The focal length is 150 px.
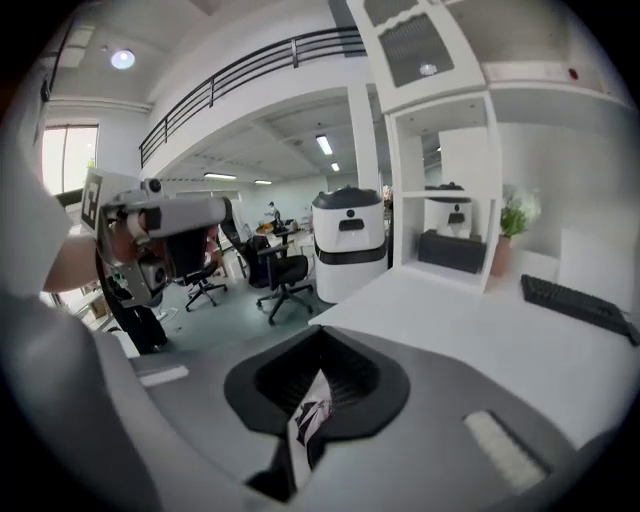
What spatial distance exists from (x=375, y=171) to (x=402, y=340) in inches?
64.25

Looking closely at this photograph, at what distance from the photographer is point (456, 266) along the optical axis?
1.256 ft

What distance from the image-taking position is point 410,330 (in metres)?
0.258

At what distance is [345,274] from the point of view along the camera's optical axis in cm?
105.5

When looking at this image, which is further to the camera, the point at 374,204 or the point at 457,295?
the point at 374,204

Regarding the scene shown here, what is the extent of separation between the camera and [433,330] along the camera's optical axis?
0.798ft

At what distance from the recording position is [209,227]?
125 millimetres

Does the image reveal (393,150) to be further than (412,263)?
No

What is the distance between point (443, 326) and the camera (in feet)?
0.799

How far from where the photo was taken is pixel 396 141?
0.353 meters

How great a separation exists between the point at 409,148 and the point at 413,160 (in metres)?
0.045

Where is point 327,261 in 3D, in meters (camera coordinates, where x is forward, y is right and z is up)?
(1.058, 0.031, -0.054)

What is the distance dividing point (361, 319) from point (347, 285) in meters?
0.785

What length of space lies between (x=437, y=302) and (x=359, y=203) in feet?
2.431

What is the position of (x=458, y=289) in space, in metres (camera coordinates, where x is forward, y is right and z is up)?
(0.323, 0.366, -0.096)

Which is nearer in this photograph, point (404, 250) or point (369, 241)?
point (404, 250)

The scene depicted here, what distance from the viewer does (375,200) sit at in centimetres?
92.6

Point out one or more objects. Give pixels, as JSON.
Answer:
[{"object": "umbrella", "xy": [311, 412]}]
